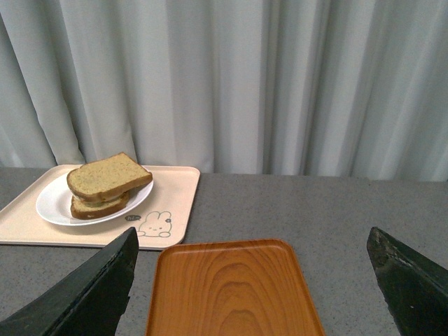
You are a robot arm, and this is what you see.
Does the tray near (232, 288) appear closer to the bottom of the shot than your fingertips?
Yes

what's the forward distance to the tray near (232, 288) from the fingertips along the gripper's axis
Around 18.9 centimetres

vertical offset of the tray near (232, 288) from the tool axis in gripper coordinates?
28.0 centimetres down

